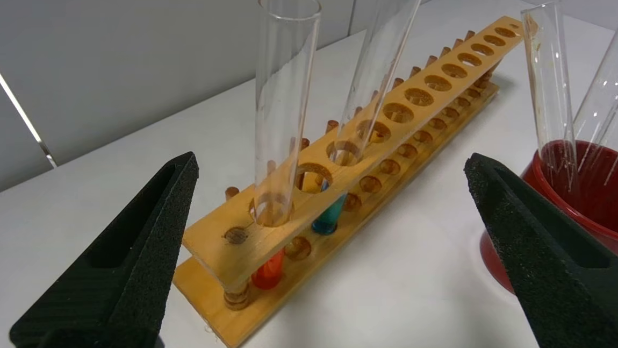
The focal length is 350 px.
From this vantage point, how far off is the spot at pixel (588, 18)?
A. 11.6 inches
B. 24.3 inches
B. 24.3 inches
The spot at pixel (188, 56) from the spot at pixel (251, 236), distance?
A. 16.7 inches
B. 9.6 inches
B. 9.6 inches
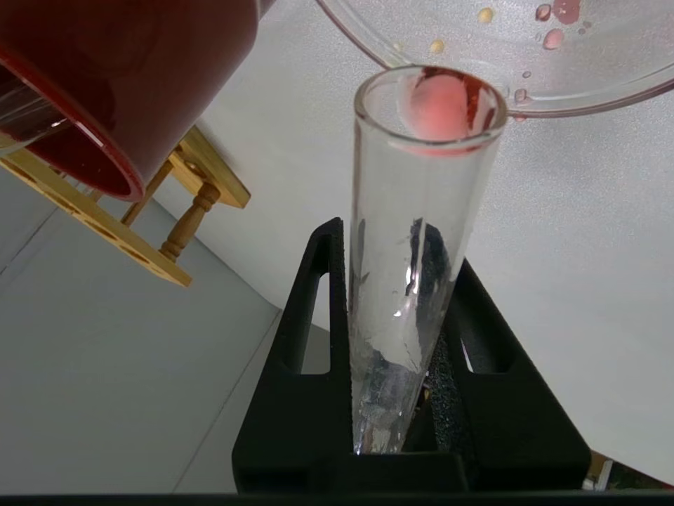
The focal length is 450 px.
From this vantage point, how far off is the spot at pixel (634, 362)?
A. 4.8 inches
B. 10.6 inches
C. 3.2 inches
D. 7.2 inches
B. 10.6 inches
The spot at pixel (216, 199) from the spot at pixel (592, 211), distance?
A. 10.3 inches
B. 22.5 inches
A. 10.3 inches
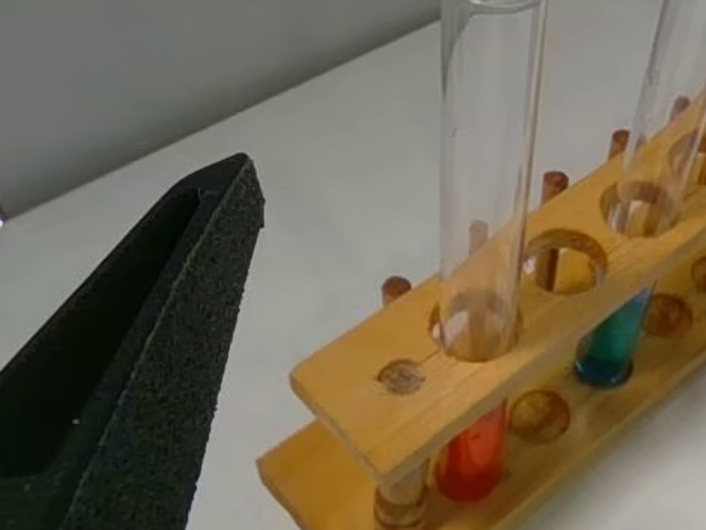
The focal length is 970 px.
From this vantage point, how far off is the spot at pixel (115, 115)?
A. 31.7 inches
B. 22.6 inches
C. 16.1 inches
C. 16.1 inches
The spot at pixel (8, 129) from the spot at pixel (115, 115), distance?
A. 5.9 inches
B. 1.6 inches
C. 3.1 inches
B. 1.6 inches
